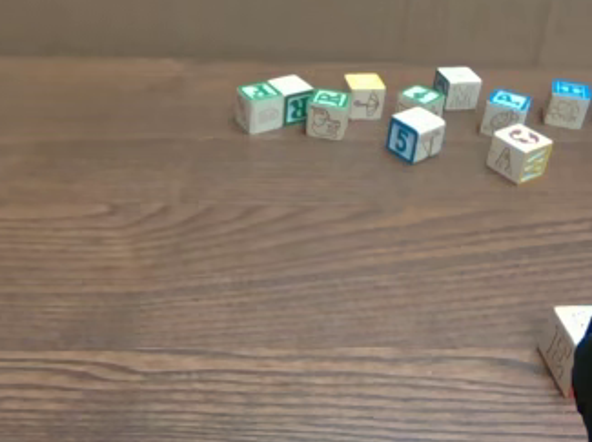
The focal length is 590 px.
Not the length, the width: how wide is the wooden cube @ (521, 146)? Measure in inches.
About 1.7 inches
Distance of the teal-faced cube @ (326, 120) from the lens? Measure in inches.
About 18.9 inches
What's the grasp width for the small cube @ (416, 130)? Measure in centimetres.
About 4.4 centimetres
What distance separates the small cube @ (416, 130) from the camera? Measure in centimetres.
About 44.6 centimetres
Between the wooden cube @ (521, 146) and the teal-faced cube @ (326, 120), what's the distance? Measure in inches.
About 5.8 inches
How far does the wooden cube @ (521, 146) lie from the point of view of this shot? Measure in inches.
About 16.9 inches
